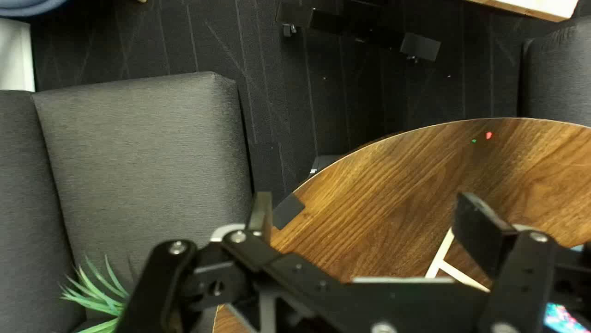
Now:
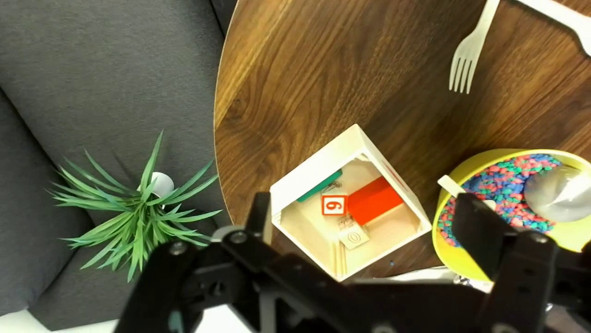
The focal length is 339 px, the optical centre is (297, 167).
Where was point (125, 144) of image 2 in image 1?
[140, 250]
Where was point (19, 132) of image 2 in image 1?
[54, 222]
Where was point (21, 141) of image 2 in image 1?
[53, 230]
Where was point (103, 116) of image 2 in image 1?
[130, 222]
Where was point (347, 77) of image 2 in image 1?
hidden
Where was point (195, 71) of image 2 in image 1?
[218, 202]
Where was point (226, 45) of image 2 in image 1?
hidden
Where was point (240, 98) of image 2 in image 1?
hidden
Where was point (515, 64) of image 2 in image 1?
hidden
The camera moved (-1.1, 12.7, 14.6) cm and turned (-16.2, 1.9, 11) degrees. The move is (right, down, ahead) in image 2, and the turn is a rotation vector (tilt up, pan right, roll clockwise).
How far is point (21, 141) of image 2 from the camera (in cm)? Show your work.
In image 1: (53, 230)
Lens distortion: small
Corrected for the turn = (53, 230) rotated by (16.2, -1.9, -11) degrees = (51, 180)
Parallax in y = 180 - 141 = 39 px
Pixels from centre = 180 - 167 = 13 px
Depth = (focal length · move down - pixels from centre · move ahead) / parallax = (339 · 12.7 - 13 · 14.6) / 39 = (4305.3 - 189.8) / 39 = 4115.5 / 39 = 105.5 cm
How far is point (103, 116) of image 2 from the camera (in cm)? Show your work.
In image 1: (130, 222)
Lens distortion: small
Corrected for the turn = (130, 222) rotated by (16.2, -1.9, -11) degrees = (124, 158)
Parallax in y = 158 - 116 = 42 px
Pixels from centre = 158 - 167 = -9 px
Depth = (focal length · move down - pixels from centre · move ahead) / parallax = (339 · 12.7 - (-9) · 14.6) / 42 = (4305.3 - (-131.4)) / 42 = 4436.7 / 42 = 105.6 cm
